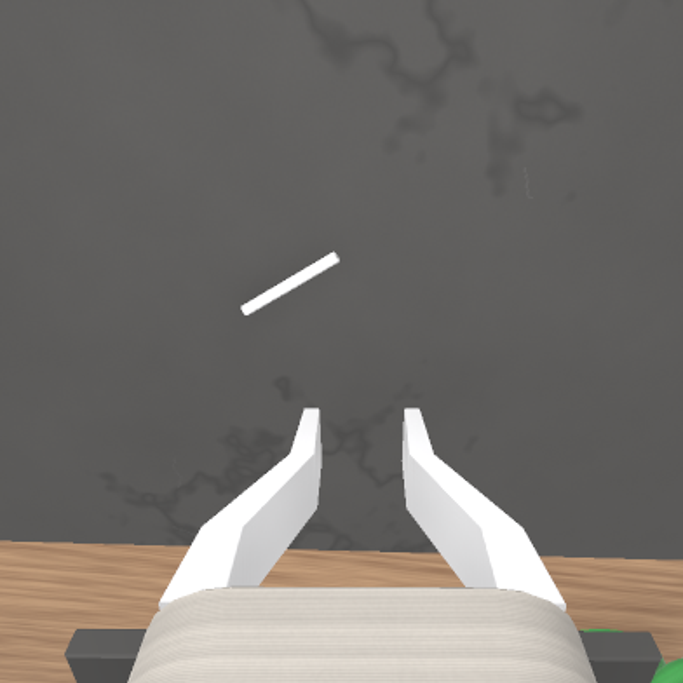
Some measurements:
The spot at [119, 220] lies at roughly 157 mm from the camera.
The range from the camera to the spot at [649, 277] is 163 mm.
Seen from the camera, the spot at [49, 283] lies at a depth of 168 mm.
